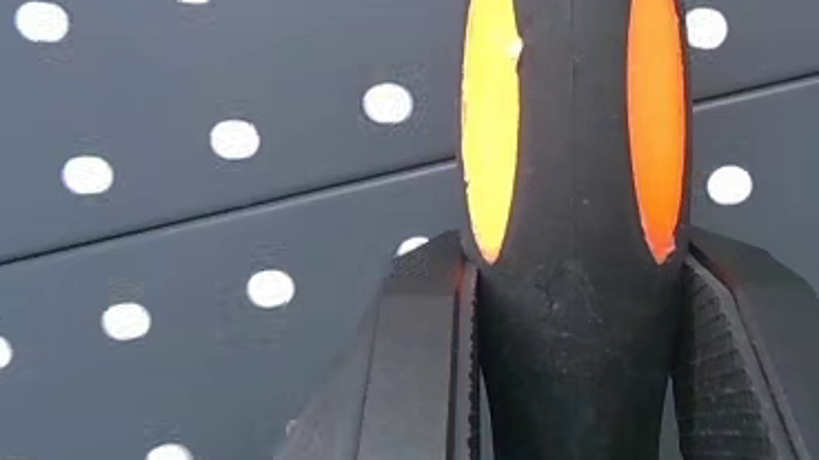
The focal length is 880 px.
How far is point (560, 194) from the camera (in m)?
0.079
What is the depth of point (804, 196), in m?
0.148
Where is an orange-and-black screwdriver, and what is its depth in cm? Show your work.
Pixel: (575, 110)
Edge pixels: (473, 258), (682, 258)
Span in the image = 682 - 473 = 209 px
True span: about 2.0 cm
Depth = focal length * true span / span in the image = 880 * 2.0 / 209 = 8.4 cm
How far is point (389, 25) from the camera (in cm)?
14.7
